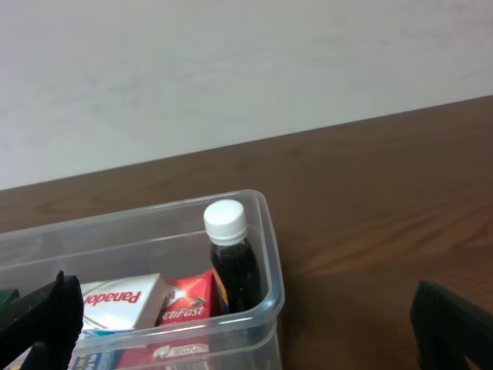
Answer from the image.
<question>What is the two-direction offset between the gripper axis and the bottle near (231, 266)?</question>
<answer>0.011 metres to the left; 0.076 metres down.</answer>
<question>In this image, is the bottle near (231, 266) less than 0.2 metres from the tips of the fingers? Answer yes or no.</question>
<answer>Yes.</answer>
